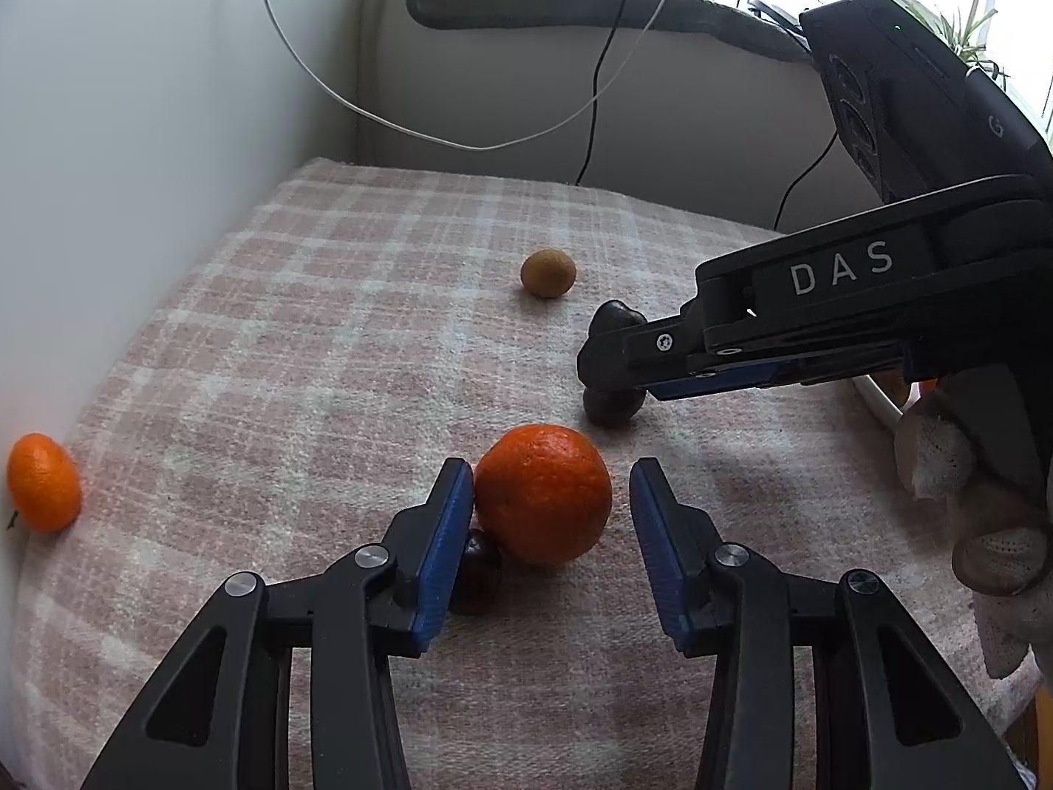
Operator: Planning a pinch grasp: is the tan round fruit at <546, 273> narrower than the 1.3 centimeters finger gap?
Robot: nope
